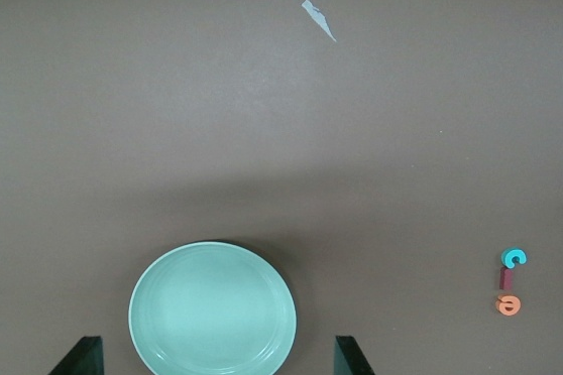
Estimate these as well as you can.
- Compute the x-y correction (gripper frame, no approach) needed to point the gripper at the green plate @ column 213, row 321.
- Go 0.03m to the left and 0.12m down.
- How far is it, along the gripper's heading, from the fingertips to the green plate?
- 0.30m along the approach axis.
